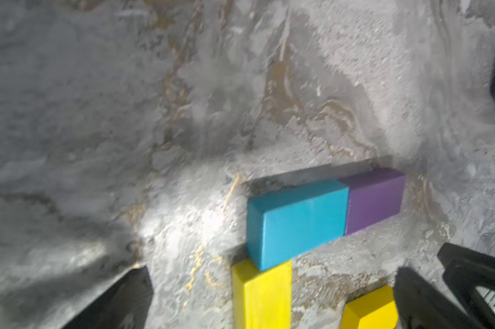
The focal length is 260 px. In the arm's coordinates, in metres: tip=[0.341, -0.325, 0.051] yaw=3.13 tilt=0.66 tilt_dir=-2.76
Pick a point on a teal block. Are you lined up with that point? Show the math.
Teal block: at (297, 223)
Going straight down, the gripper lands at: (226, 233)
Gap right in the picture: about 0.032 m
Gap up in the picture: about 0.001 m
Picture right, in the arm's axes = (cos(yaw), sin(yaw)) = (cos(3.13), sin(3.13)) = (-1.000, 0.012)
Picture up, in the arm's axes = (-sin(yaw), cos(yaw)) = (-0.012, -1.000)
Move = gap right * picture right + gap up * picture up = 0.032 * (-1.000, 0.012) + 0.001 * (-0.012, -1.000) = (-0.032, -0.001) m
New position = tip + move = (0.341, -0.325) + (-0.032, -0.001) = (0.309, -0.326) m
Distance to move = sqrt((-0.032)^2 + (-0.001)^2) = 0.032 m
Lined up (within 0.02 m)? 0.032 >= 0.02, so no
